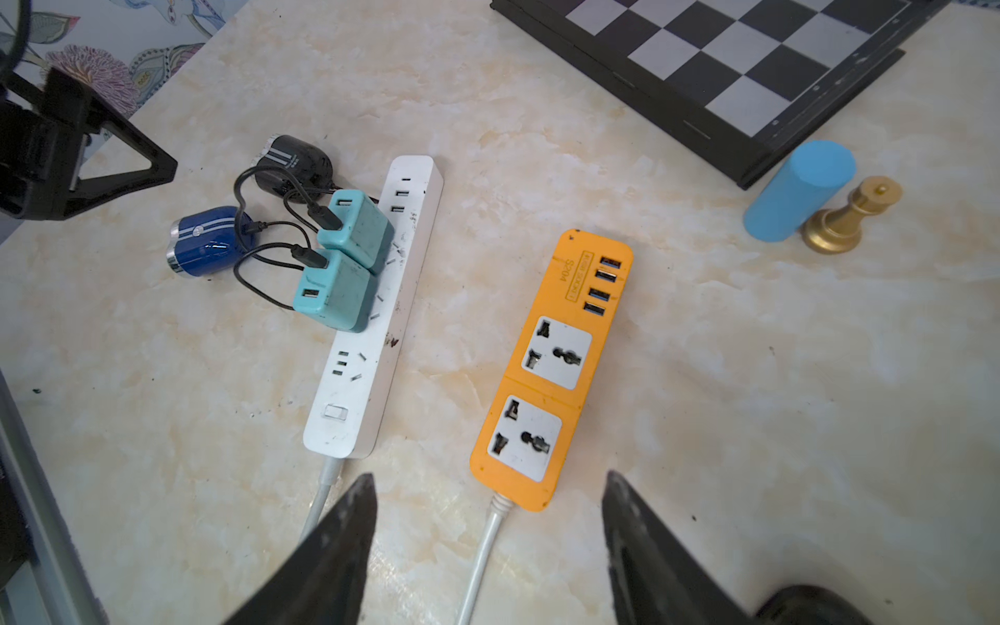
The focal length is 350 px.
<question>lateral delta fingertips to the orange power strip located at (540,384)</question>
<answer>1.2 inches right.</answer>
<question>What's the horizontal offset of the white power strip located at (373,347) from the tool tip in this view?</question>
<answer>3.2 inches left.</answer>
<question>How much farther forward along the approach axis is the orange power strip located at (540,384) than the fingertips?</question>
<answer>Approx. 4.0 inches.</answer>
<question>Tell me the along-axis distance from the gripper's tips to the white power strip located at (373,347).</question>
<answer>Approx. 5.6 inches.</answer>
